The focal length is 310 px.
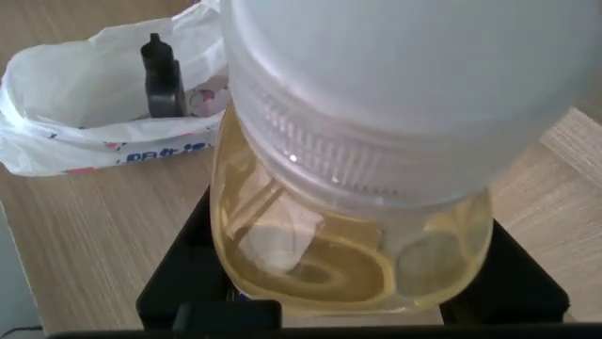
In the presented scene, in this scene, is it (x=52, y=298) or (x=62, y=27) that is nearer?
(x=52, y=298)

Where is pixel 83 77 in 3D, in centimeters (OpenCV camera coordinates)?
(-28.0, -11.6, 39.4)

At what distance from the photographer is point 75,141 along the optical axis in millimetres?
311

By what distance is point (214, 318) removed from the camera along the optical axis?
64 millimetres

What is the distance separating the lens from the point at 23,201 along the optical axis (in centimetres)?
32.6

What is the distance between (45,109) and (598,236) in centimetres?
59.6

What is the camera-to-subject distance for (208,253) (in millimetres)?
83

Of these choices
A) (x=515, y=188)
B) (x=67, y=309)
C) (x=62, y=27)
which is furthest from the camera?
(x=62, y=27)

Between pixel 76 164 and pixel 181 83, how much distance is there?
0.470 ft

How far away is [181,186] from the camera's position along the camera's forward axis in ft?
1.24

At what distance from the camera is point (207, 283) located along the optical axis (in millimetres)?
76

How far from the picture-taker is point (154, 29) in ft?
1.49

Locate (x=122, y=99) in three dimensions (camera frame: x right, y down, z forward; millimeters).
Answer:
(-242, -93, 418)

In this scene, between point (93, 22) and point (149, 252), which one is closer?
point (149, 252)

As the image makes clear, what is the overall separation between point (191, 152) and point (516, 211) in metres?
0.41

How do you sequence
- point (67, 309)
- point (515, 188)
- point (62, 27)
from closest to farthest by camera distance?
point (67, 309)
point (515, 188)
point (62, 27)

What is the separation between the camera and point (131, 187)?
14.26 inches

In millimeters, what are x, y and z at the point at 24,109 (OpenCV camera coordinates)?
(-260, -54, 288)

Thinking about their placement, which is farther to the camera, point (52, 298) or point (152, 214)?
point (152, 214)

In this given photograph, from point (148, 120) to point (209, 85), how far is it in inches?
5.76

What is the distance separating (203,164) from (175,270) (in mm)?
339

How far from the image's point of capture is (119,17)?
0.53 meters

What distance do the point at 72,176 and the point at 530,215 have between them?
524mm
